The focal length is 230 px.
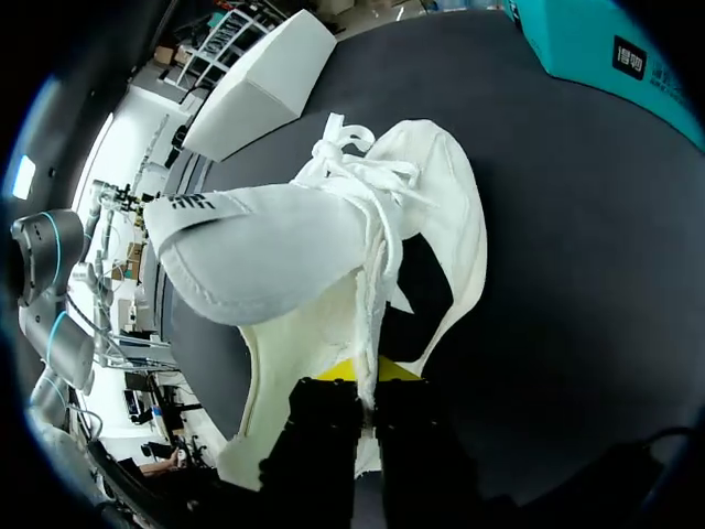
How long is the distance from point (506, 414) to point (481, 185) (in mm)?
207

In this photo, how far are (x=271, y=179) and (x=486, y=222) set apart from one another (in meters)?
0.338

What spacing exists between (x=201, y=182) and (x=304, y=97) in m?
0.532

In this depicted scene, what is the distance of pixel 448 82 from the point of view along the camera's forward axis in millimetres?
211

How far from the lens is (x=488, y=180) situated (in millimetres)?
182

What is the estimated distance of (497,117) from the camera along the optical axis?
0.588 ft

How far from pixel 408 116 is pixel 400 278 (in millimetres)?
197

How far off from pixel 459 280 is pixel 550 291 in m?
0.083

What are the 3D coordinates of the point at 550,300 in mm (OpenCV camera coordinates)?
(147, 24, 145)

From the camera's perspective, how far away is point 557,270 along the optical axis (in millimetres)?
144

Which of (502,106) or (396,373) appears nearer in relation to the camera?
(396,373)

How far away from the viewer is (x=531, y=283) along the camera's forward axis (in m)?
0.155

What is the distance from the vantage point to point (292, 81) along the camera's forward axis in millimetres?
298

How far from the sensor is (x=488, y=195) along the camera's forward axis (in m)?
0.181

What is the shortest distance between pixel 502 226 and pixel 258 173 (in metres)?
0.414

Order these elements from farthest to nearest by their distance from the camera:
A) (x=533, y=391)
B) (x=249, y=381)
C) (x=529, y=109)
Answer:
(x=249, y=381) > (x=529, y=109) > (x=533, y=391)

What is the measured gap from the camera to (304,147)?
31.8cm

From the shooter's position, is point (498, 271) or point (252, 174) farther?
point (252, 174)

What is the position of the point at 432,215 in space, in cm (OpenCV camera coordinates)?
(4.6, -4.0, 16.0)

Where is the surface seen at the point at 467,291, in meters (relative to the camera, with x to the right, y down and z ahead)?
(0.073, 0.015, 0.161)

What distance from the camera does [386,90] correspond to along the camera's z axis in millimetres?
257

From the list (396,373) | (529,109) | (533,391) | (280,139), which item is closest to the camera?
(396,373)

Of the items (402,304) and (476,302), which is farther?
(402,304)
